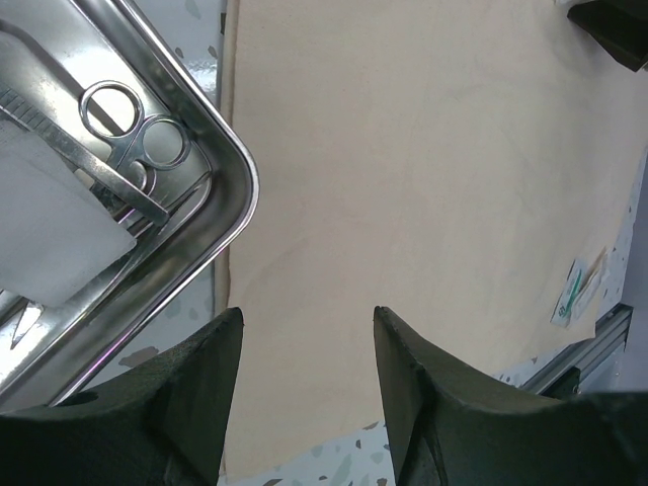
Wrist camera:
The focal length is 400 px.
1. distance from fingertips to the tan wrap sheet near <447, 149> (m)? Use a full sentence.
The distance from the fingertips to the tan wrap sheet near <447, 149> is 0.232 m.
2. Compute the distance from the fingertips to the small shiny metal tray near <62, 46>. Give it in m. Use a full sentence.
Measured from the fingertips, the small shiny metal tray near <62, 46> is 0.159 m away.
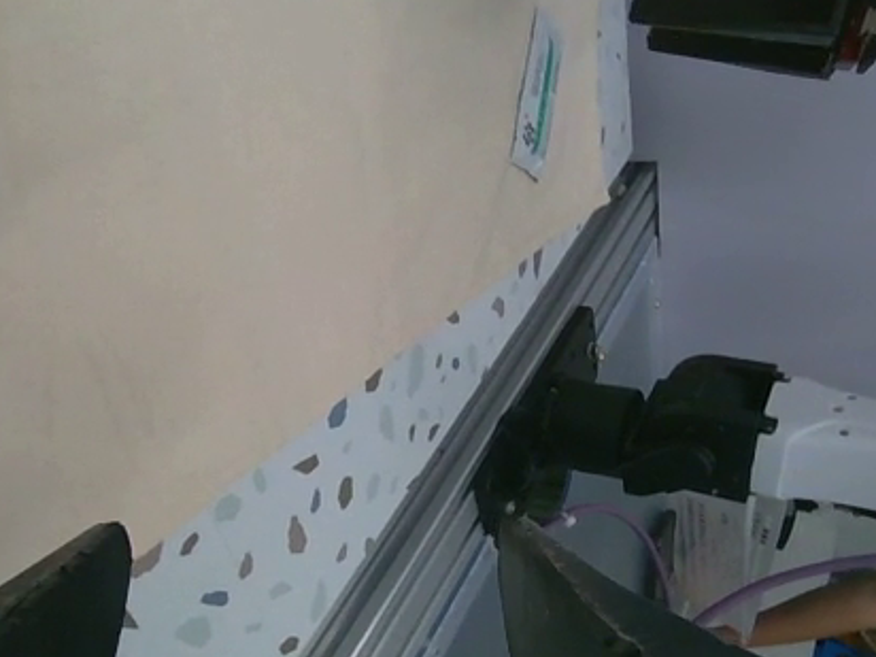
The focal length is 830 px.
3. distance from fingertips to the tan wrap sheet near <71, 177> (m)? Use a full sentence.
The distance from the fingertips to the tan wrap sheet near <71, 177> is 0.146 m.
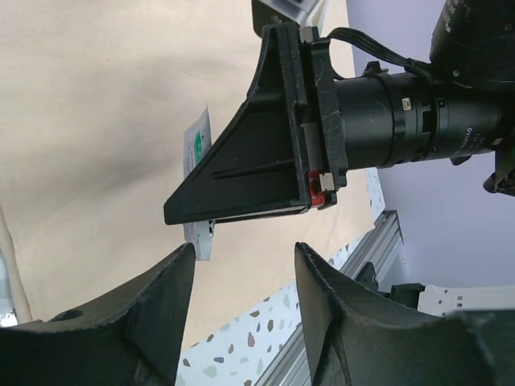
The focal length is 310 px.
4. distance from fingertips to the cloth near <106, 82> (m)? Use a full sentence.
The distance from the fingertips to the cloth near <106, 82> is 0.222 m.
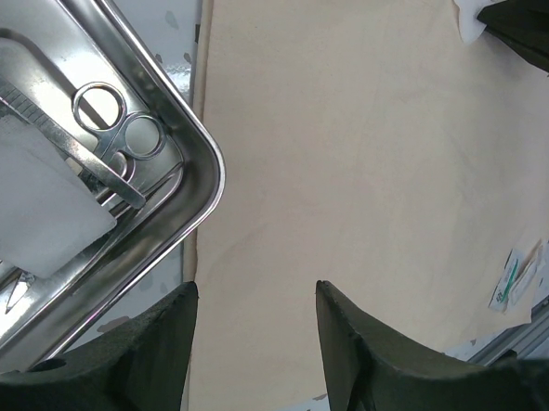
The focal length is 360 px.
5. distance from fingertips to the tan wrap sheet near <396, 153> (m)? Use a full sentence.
The distance from the fingertips to the tan wrap sheet near <396, 153> is 0.240 m.
